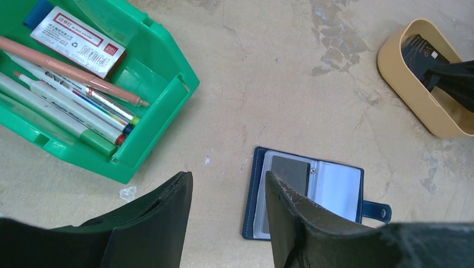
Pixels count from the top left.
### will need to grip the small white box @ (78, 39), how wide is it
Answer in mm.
37 millimetres

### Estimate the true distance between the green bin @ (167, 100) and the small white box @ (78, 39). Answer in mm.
103 millimetres

